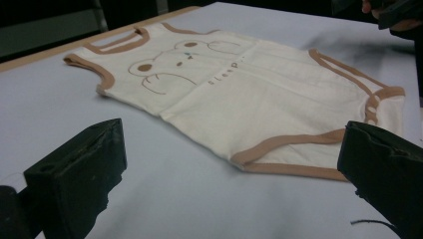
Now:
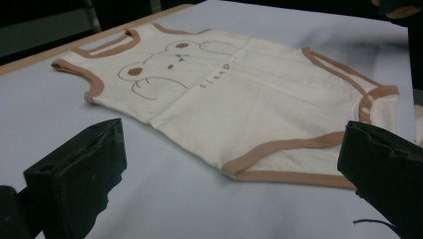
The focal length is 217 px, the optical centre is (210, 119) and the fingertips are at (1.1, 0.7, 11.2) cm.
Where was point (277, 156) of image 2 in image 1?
[285, 150]
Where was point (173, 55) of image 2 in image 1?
[181, 53]
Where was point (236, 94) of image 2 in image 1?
[244, 91]
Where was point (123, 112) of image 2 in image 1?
[133, 104]
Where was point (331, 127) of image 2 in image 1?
[338, 125]
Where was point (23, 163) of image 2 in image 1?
[30, 157]
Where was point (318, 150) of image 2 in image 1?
[325, 146]
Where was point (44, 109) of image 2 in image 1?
[56, 100]
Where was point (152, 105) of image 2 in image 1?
[162, 99]
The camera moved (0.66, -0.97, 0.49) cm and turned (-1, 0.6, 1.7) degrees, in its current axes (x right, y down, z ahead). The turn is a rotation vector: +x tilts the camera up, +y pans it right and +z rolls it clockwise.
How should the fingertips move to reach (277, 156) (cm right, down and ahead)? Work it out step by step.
Same point in image 1: (285, 150)
Lens distortion: small
Without the rotation = (285, 150) rotated by (1, -0.6, -1.7) degrees = (283, 144)
Disparity in y = 144 - 156 = -12 px
Pixels from centre = 144 - 119 = 25 px
Depth = (focal length * move down - pixels from centre * move ahead) / disparity = (217 * (-0.97) - 25 * 0.49) / (-12) = (-210.49 - 12.25) / (-12) = -222.74 / (-12) = 18.6 cm
Right of the camera = (x - centre x) * depth / focal length = (277 - 210) * 18.6 / 217 = 5.7 cm
Down from the camera = (y - centre y) * depth / focal length = (156 - 119) * 18.6 / 217 = 3.2 cm
Offset = (right, down, depth) - fingertips = (5.7, 3.2, 18.6) - (1.1, 0.7, 11.2) = (4.6, 2.5, 7.4) cm
Is that point where the fingertips would close? no
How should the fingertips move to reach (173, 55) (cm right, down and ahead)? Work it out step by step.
Same point in image 1: (181, 53)
Lens distortion: small
Without the rotation = (181, 53) rotated by (1, -0.6, -1.7) degrees = (177, 50)
Disparity in y = 50 - 55 = -5 px, too small to triangulate
Depth by eye: about 34.6 cm
Right of the camera = (x - centre x) * depth / focal length = (173 - 210) * 34.6 / 217 = -5.9 cm
Down from the camera = (y - centre y) * depth / focal length = (55 - 119) * 34.6 / 217 = -10.2 cm
Offset = (right, down, depth) - fingertips = (-5.9, -10.2, 34.6) - (1.1, 0.7, 11.2) = (-7.0, -10.9, 23.4) cm
Is that point where the fingertips would close? no
